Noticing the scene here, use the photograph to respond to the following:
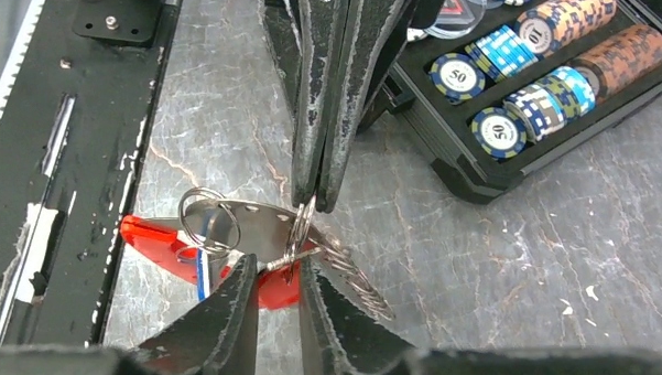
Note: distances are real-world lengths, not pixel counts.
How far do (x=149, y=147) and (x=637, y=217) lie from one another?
394 mm

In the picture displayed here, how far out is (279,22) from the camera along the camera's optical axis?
0.165 metres

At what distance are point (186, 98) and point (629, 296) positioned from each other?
37.7cm

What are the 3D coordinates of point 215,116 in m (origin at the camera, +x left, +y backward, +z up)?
(0.096, -0.388, 0.058)

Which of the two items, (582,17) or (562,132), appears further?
(582,17)

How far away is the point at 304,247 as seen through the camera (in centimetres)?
15.1

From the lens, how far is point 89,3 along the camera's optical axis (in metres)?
0.404

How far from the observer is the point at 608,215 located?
400 millimetres

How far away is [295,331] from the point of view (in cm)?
32.9

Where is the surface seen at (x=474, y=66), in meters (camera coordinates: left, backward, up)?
(-0.104, -0.368, 0.089)

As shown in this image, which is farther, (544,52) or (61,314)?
(544,52)

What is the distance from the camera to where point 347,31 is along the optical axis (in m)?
0.118

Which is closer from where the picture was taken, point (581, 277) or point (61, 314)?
point (61, 314)

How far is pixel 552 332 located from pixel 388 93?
210 mm

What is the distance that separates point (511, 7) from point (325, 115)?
1.093 feet

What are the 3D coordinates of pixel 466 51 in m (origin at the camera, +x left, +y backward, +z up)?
(-0.100, -0.374, 0.102)

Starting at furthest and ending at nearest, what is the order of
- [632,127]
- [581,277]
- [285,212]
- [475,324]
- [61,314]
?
[632,127] → [581,277] → [475,324] → [61,314] → [285,212]

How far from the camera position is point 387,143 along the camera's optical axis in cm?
39.9

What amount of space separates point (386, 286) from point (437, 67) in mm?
165

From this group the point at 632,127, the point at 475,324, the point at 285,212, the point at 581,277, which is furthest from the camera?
the point at 632,127

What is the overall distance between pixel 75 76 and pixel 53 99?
0.027 m

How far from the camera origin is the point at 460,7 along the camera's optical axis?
382mm

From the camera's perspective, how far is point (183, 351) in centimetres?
7.3
